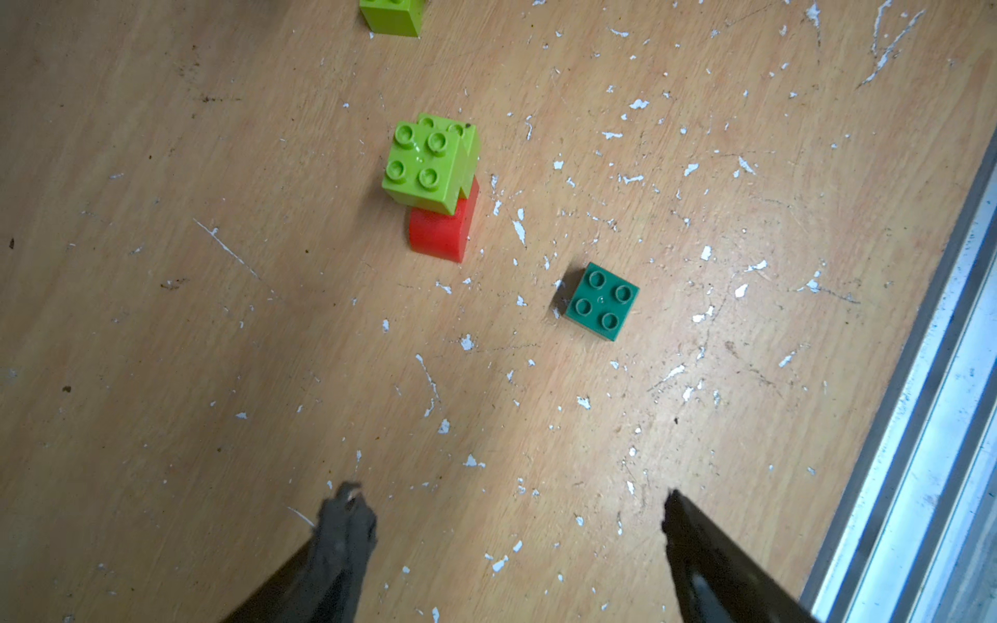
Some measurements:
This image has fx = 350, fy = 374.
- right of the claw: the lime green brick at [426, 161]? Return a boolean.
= False
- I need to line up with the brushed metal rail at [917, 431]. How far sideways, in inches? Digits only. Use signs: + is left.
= -9
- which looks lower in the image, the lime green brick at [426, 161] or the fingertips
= The fingertips
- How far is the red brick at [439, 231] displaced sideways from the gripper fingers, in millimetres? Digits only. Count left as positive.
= 41
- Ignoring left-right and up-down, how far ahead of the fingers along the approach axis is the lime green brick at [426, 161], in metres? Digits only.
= 0.11
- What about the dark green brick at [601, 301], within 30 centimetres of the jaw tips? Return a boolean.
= True
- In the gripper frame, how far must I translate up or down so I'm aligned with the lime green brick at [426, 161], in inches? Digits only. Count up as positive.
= 3
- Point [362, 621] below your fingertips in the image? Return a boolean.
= True
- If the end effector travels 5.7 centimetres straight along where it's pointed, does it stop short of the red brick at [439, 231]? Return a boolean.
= True
